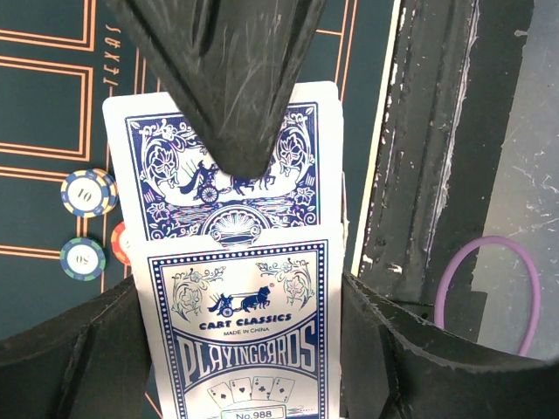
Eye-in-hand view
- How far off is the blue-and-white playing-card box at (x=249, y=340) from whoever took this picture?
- ~12.3 cm
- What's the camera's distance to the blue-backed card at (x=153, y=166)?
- ~10.2 cm
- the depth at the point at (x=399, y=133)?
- ~33.9 cm
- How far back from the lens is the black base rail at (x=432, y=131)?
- ~34.0 cm
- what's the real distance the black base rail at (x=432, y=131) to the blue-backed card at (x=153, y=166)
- ~30.0 cm
